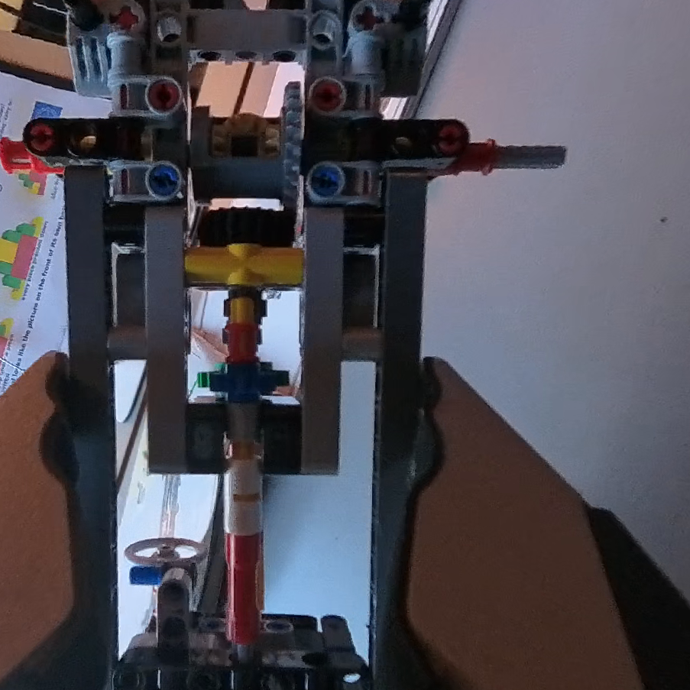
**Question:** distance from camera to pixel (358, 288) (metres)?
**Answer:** 0.132m

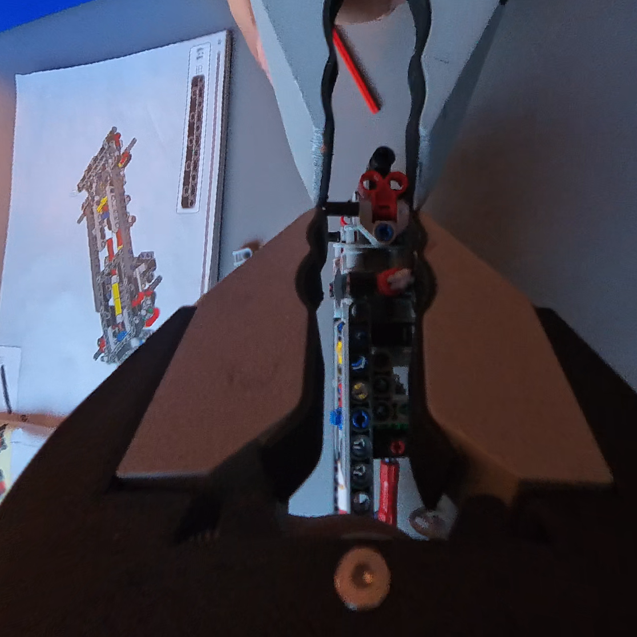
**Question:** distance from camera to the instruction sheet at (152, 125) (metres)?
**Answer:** 0.306m

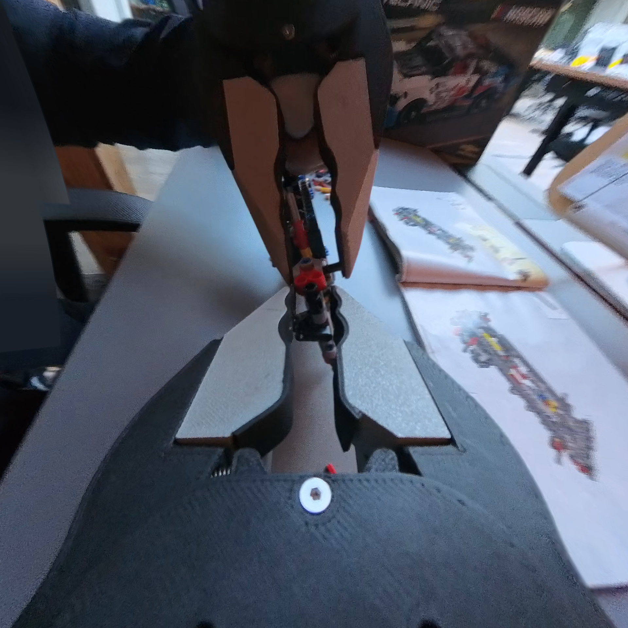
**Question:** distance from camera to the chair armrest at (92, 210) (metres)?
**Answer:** 0.365m

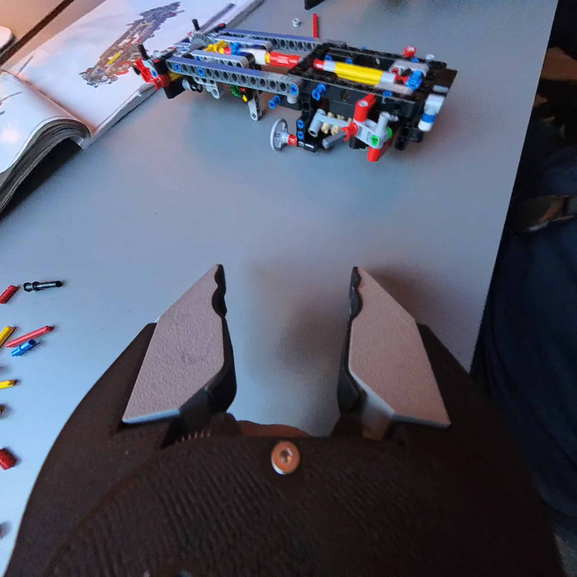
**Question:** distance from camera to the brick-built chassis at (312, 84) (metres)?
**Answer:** 0.155m

